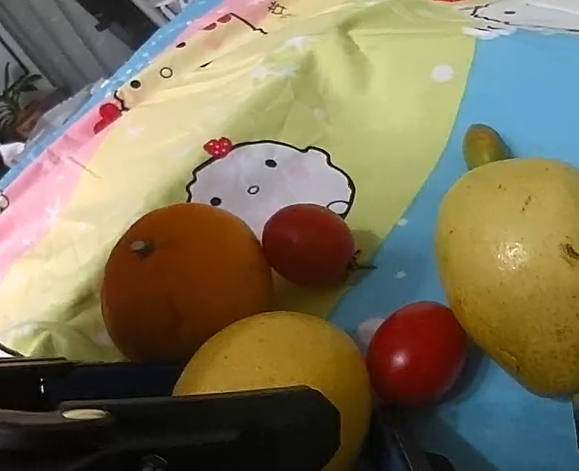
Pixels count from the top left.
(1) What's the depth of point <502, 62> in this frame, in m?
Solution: 0.188 metres
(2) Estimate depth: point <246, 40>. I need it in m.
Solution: 0.382 metres
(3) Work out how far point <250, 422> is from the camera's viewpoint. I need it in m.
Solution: 0.074 metres
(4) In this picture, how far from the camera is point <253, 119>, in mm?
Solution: 226 millimetres
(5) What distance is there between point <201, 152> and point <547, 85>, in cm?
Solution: 16.5 centimetres
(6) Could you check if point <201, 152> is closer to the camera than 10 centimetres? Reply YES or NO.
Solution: NO
